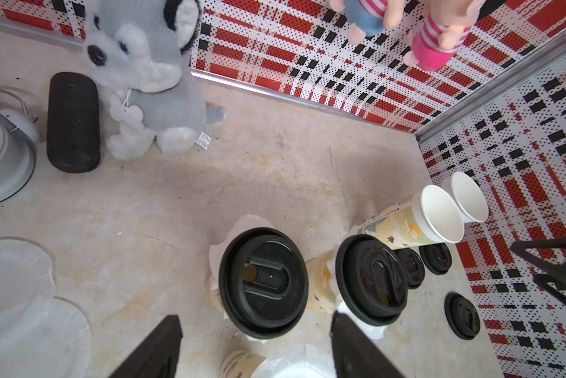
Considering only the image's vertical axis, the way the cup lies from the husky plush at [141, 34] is down.
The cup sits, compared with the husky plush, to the right in the photo.
